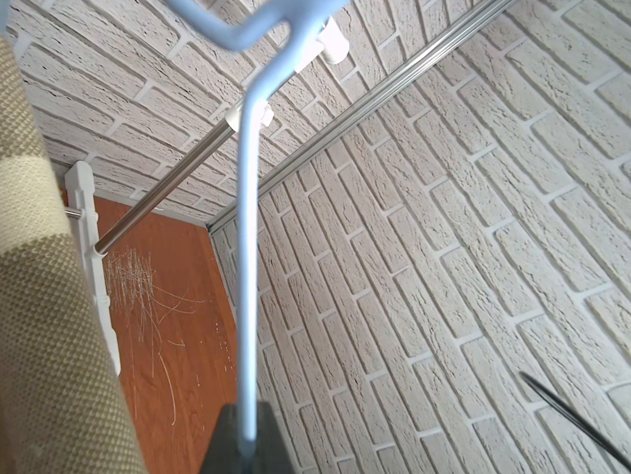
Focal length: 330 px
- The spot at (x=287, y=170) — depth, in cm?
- 85.8 cm
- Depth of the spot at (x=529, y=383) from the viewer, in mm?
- 617 mm
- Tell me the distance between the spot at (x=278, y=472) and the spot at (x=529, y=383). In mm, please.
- 668 mm
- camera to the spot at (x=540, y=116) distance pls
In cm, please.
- 67.0 cm
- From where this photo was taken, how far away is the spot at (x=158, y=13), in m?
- 0.427 m
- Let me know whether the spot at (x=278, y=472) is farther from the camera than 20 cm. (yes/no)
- no
